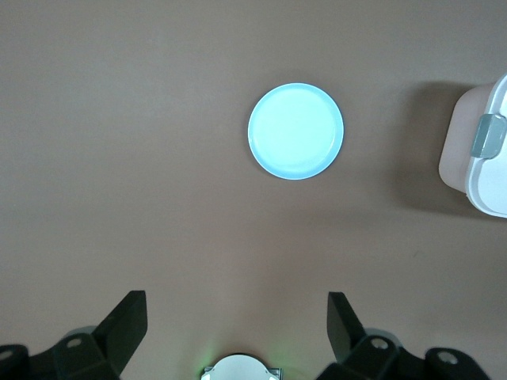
Input: Please check if the blue plate's width goes beyond 100 mm. Answer yes or no.
Output: yes
Input: The blue plate — depth? Use millimetres. Just the number.
Output: 605
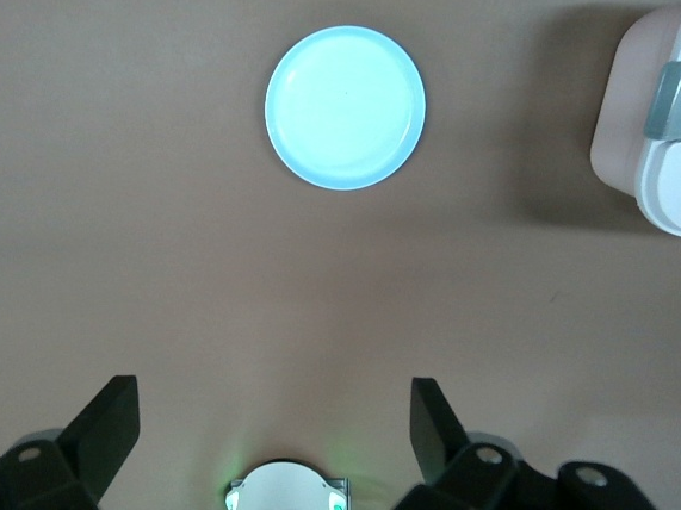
Input: The blue plate — depth? Use millimetres. Just the number.
Output: 545
